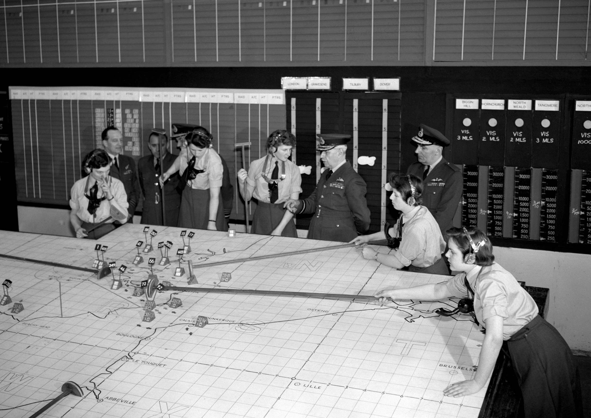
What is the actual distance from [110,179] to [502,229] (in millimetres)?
2997

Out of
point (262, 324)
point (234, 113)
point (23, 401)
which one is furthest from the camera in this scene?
point (234, 113)

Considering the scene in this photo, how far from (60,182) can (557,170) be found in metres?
4.64

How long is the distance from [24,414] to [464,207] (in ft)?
11.9

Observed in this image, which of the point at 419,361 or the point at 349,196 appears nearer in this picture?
the point at 419,361

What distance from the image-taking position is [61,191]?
663 centimetres

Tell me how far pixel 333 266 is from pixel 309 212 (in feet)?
3.73

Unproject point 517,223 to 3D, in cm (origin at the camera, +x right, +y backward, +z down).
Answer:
(169, -503, 11)

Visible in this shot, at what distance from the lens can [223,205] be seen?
230 inches

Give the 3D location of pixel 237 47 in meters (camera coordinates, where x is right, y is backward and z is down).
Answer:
(-0.50, -5.76, -1.41)

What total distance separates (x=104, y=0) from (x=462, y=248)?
465cm

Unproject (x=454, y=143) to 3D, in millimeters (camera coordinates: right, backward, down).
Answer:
(1239, -5129, -512)

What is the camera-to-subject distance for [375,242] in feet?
15.1

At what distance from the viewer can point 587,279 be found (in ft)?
16.2

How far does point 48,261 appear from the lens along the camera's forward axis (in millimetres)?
4156

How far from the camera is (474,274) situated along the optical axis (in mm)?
2959

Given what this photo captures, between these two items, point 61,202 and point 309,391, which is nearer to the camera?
point 309,391

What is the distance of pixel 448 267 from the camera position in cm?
487

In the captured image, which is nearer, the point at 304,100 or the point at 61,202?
the point at 304,100

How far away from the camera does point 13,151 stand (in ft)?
22.5

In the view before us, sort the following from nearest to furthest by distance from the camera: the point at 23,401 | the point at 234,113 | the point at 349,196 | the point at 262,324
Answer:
the point at 23,401, the point at 262,324, the point at 349,196, the point at 234,113

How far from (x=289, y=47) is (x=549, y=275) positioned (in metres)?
2.78

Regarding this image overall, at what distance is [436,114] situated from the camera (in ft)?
17.0
